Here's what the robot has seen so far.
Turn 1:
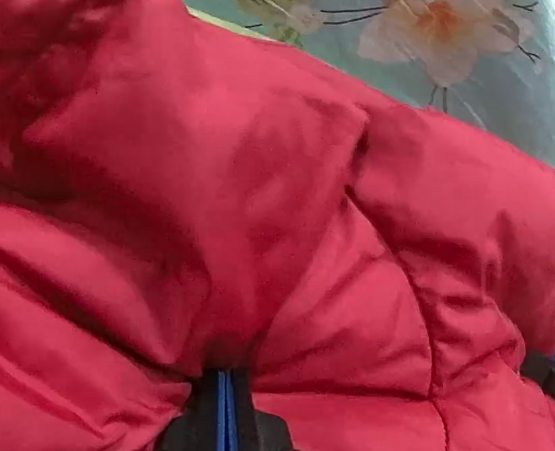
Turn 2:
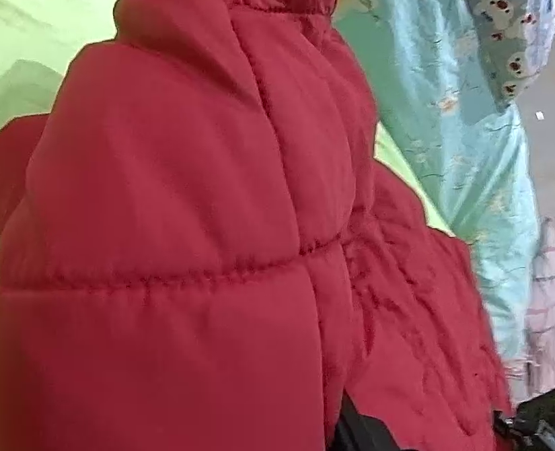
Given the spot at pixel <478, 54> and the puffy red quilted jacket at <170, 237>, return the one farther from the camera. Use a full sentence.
Measured from the camera, the farther of the spot at pixel <478, 54> and the puffy red quilted jacket at <170, 237> is the spot at pixel <478, 54>.
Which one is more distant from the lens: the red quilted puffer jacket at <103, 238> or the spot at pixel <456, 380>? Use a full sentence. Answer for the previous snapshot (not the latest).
Looking at the red quilted puffer jacket at <103, 238> and the spot at pixel <456, 380>, the one further back is the spot at pixel <456, 380>.
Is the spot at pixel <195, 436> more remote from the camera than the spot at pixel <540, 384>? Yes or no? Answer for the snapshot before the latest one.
no
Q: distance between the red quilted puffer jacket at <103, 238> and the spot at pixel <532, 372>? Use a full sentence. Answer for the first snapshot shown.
The red quilted puffer jacket at <103, 238> and the spot at pixel <532, 372> are 177mm apart.
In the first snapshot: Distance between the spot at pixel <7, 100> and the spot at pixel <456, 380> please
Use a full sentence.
The spot at pixel <7, 100> and the spot at pixel <456, 380> are 153mm apart.
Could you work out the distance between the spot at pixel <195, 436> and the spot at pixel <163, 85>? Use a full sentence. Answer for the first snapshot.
Taking depth into account, the spot at pixel <195, 436> and the spot at pixel <163, 85> are 75mm apart.
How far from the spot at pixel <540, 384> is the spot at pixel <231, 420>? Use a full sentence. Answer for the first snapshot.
The estimated distance from the spot at pixel <540, 384> to the spot at pixel <231, 420> is 147mm.
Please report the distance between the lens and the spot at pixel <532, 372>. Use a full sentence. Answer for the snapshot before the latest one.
The range from the camera to the spot at pixel <532, 372> is 151mm.
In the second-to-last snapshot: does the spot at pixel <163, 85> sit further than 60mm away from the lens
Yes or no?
yes
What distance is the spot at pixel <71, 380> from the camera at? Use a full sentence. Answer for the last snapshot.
Along the camera's viewing axis, the spot at pixel <71, 380> is 59mm out.
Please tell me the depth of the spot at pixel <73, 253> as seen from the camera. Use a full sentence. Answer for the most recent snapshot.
The spot at pixel <73, 253> has a depth from the camera of 66mm.
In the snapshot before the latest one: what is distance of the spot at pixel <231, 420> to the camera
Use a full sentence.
The distance from the camera to the spot at pixel <231, 420> is 84mm.
